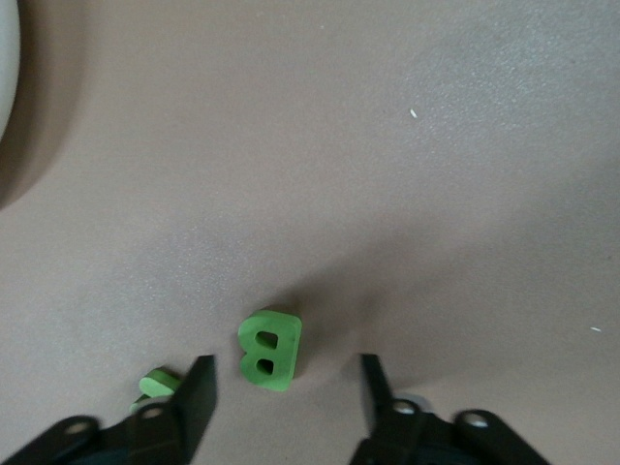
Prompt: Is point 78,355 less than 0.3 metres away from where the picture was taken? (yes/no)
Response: yes

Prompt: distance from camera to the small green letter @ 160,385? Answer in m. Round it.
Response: 0.16

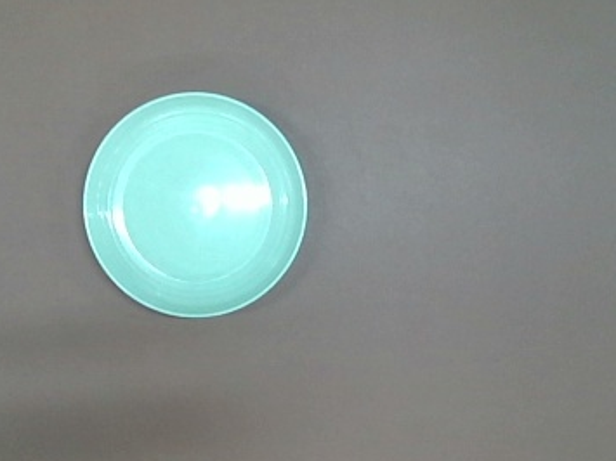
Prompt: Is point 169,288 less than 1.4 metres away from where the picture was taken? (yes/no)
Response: yes

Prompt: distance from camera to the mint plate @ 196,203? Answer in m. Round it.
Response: 0.61

